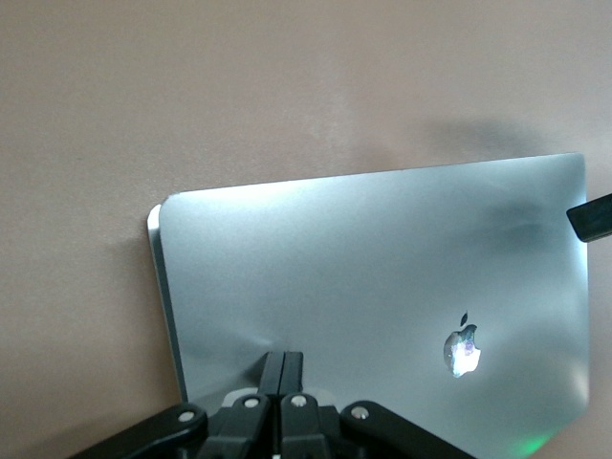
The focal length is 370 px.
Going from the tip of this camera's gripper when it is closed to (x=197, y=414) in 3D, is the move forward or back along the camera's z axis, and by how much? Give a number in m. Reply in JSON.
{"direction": "back", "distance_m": 0.054}

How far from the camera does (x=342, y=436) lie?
0.11 meters

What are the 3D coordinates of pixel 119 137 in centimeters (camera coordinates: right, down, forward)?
(-9.1, -4.6, 17.7)

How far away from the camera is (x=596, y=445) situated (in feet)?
1.05

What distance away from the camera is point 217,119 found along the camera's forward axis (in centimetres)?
20.1

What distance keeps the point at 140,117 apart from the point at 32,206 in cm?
6.3

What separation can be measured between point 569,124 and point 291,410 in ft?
1.34

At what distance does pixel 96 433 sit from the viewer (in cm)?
15.7

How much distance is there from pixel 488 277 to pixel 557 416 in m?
0.14

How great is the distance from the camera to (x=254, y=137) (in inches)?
8.28

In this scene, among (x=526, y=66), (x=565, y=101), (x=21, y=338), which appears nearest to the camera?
(x=21, y=338)

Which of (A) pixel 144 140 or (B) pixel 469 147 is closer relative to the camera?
(A) pixel 144 140

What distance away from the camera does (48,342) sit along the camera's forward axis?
15.4 centimetres

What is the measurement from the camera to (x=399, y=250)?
0.20 m

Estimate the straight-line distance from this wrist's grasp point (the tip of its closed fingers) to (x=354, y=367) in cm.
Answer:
4.0

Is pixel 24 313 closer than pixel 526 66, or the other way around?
pixel 24 313

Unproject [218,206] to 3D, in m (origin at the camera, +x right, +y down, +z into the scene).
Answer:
(-0.038, -0.012, 0.156)

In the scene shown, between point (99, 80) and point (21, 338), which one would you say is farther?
point (99, 80)

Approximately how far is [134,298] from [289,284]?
0.07 m

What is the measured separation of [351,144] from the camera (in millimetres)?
240

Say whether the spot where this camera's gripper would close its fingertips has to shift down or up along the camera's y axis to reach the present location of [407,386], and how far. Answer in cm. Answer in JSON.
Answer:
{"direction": "down", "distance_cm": 2.2}

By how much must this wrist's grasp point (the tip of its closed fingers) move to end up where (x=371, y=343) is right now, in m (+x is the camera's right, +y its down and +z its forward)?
(0.043, -0.005, 0.027)

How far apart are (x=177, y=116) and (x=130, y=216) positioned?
0.06m

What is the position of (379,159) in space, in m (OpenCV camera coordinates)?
(0.047, -0.050, 0.249)

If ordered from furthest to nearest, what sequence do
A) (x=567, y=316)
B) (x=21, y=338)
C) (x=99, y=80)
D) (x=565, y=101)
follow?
(x=565, y=101)
(x=567, y=316)
(x=99, y=80)
(x=21, y=338)

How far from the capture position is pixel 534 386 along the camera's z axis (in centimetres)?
26.1

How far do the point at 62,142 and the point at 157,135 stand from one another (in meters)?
0.04
